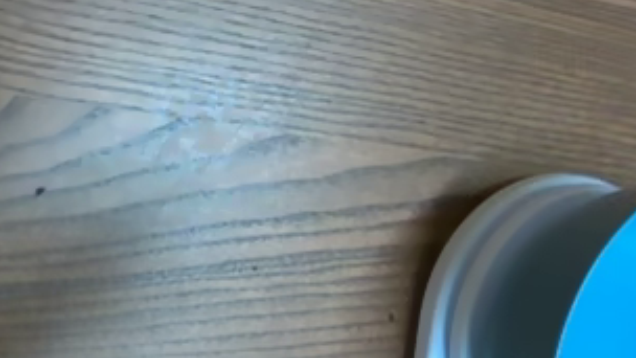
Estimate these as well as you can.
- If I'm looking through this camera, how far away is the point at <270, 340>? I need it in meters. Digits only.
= 0.299
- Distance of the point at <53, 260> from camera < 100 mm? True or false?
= false
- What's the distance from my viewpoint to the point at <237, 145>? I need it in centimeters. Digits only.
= 29.1
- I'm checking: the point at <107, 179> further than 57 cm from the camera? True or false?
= false
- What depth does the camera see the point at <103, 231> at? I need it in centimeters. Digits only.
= 26.9
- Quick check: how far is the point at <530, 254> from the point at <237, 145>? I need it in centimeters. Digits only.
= 12.8
